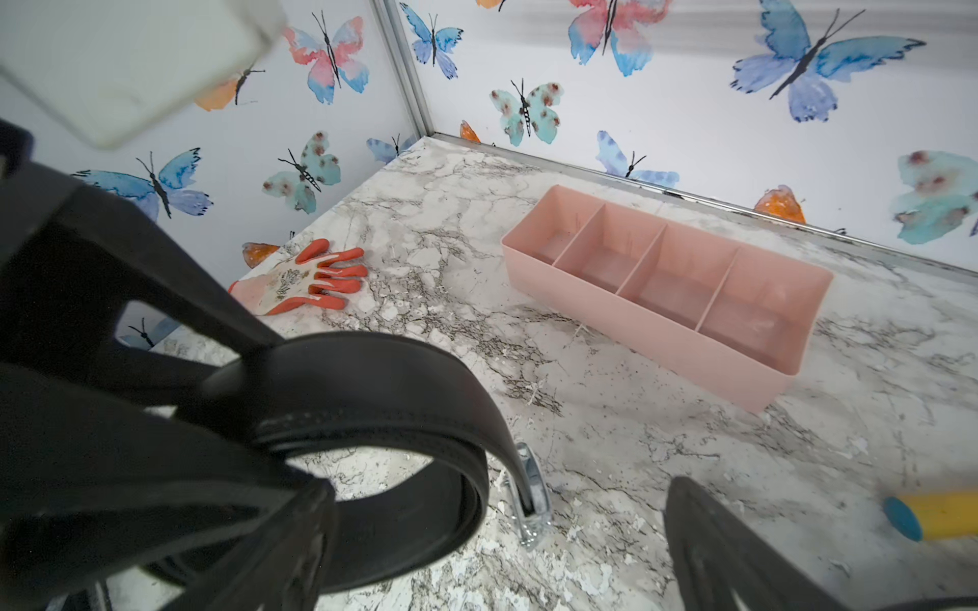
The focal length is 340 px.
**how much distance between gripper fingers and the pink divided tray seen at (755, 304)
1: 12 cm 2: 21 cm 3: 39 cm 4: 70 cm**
3

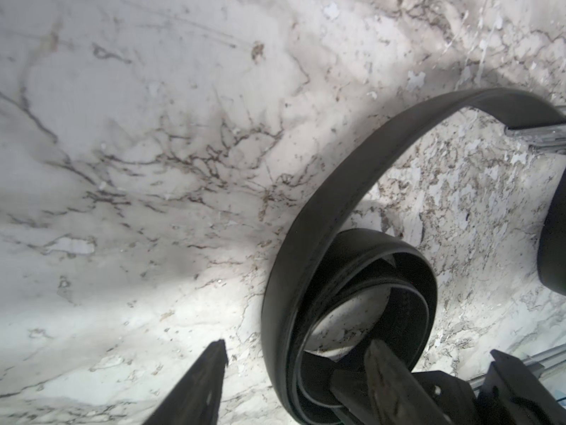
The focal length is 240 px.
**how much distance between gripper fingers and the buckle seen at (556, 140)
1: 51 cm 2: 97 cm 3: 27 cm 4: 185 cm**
3

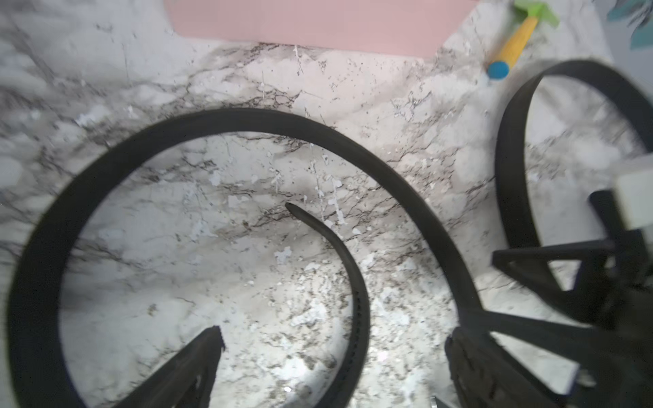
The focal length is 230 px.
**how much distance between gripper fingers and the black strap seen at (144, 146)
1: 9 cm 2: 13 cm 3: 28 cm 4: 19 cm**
4

